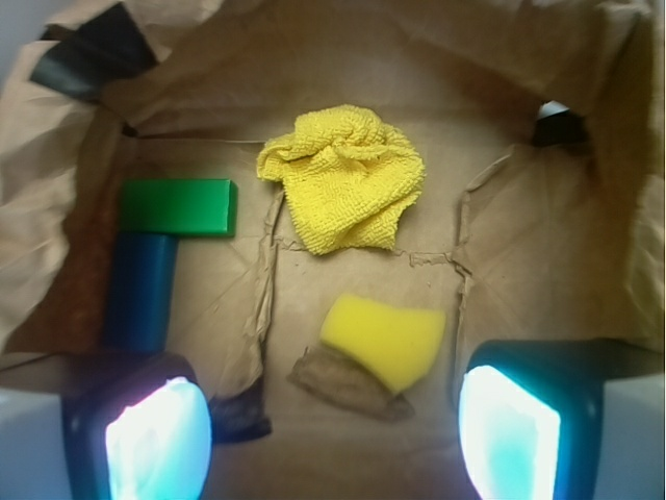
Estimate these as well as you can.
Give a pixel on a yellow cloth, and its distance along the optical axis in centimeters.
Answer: (343,177), 16.4 centimetres
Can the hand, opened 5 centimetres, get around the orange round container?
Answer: can't see any orange round container
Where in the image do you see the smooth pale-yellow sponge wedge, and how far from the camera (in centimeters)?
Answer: (385,338), 15.9 centimetres
